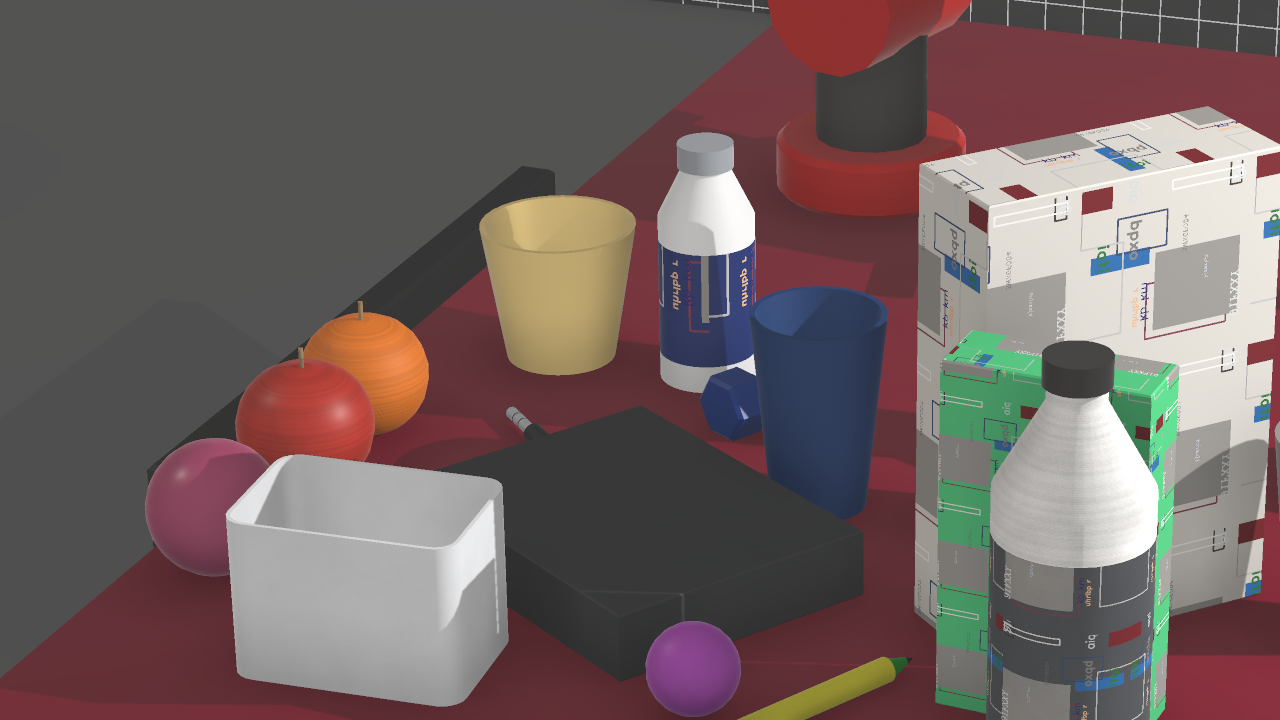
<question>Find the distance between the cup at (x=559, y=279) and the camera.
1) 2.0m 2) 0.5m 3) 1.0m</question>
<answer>1) 2.0m</answer>
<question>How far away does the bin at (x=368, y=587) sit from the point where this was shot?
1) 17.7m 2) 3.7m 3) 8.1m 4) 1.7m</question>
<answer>4) 1.7m</answer>
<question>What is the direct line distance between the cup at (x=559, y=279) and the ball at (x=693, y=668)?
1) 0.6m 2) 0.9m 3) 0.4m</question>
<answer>3) 0.4m</answer>
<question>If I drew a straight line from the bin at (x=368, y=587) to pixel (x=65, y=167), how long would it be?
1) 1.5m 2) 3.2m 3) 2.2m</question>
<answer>2) 3.2m</answer>
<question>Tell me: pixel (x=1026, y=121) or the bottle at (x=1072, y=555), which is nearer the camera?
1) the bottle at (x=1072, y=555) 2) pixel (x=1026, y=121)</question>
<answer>1) the bottle at (x=1072, y=555)</answer>
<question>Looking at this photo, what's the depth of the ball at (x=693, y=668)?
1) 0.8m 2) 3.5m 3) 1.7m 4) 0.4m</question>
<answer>3) 1.7m</answer>
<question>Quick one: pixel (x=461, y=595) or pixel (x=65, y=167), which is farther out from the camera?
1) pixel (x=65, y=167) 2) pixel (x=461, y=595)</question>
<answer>1) pixel (x=65, y=167)</answer>
